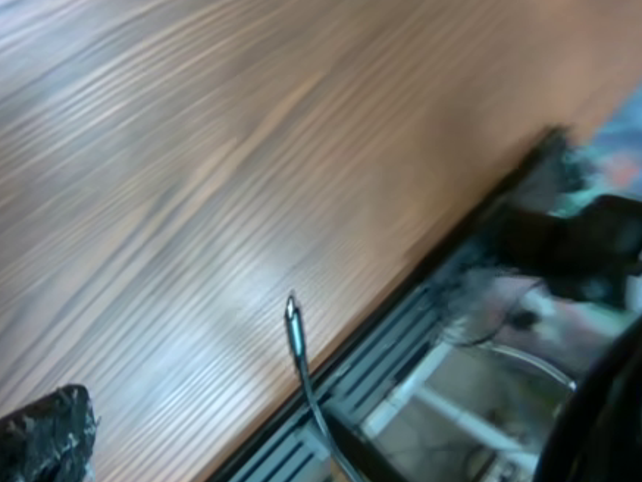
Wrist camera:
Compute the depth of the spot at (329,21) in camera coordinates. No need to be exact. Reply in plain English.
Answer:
In camera coordinates, the spot at (329,21) has a depth of 344 mm.
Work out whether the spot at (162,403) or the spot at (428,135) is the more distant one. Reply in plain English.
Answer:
Between the spot at (428,135) and the spot at (162,403), the one that lies farther from the camera is the spot at (428,135).
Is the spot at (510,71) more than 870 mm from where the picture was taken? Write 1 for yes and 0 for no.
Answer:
0
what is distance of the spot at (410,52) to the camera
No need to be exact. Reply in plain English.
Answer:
The camera depth at the spot at (410,52) is 391 mm.
